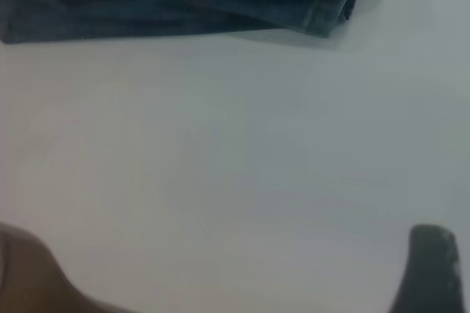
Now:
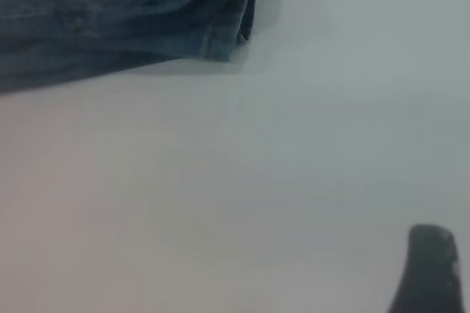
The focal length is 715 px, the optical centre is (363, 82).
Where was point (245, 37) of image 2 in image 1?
[346, 16]
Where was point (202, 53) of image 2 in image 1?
[304, 26]
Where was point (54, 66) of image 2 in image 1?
[165, 19]
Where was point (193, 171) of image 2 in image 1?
[281, 137]
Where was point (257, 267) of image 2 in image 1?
[330, 239]
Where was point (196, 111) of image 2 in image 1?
[290, 80]
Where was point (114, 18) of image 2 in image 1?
out of view
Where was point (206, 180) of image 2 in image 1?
[292, 148]
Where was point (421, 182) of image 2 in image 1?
out of view
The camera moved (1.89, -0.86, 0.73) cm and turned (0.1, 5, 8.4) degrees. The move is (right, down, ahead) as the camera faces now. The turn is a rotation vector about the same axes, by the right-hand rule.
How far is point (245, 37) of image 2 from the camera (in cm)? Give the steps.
In image 1: (346, 16)
Lens distortion: small
Without the rotation = (346, 16) rotated by (-0.1, -5, -8.4) degrees = (274, 25)
Shift in x = 274 − 245 = 29 px
Pixels from centre = 274 − 363 = -89 px
Depth = (focal length × move right − pixels from centre × move ahead) / shift = (715 × 1.89 − (-89) × 0.73) / 29 = (1351.35 − (-64.97)) / 29 = 1416.32 / 29 = 48.8 cm
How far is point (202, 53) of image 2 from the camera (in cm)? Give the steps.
In image 1: (304, 26)
Lens distortion: small
Without the rotation = (304, 26) rotated by (-0.1, -5, -8.4) degrees = (233, 41)
Shift in x = 233 − 202 = 31 px
Pixels from centre = 233 − 363 = -130 px
Depth = (focal length × move right − pixels from centre × move ahead) / shift = (715 × 1.89 − (-130) × 0.73) / 31 = (1351.35 − (-94.9)) / 31 = 1446.25 / 31 = 46.7 cm
